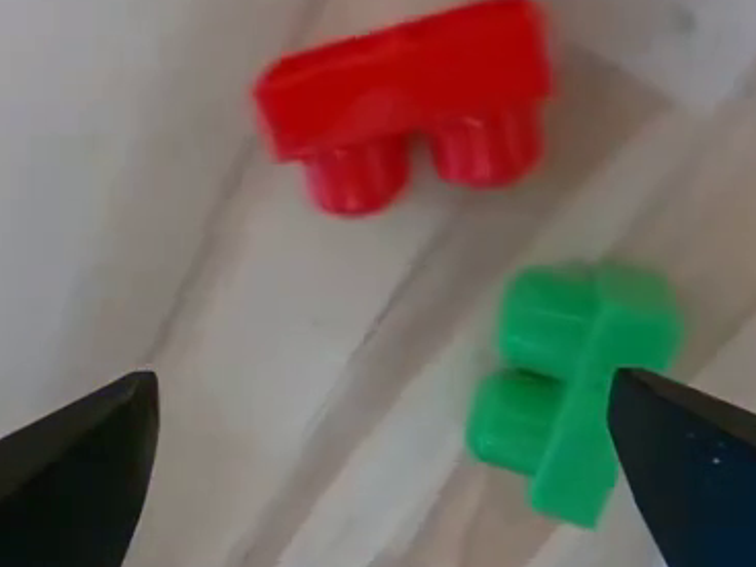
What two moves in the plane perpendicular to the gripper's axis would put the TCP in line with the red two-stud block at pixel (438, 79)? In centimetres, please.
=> 1.3 cm to the right, 4.7 cm up
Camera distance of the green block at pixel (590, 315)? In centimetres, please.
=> approximately 16.3 cm
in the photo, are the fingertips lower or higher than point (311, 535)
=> higher
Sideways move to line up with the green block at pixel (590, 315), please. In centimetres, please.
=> 5.4 cm to the right
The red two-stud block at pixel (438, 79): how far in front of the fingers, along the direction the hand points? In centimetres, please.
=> approximately 4.9 cm
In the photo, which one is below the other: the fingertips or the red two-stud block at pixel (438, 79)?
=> the fingertips
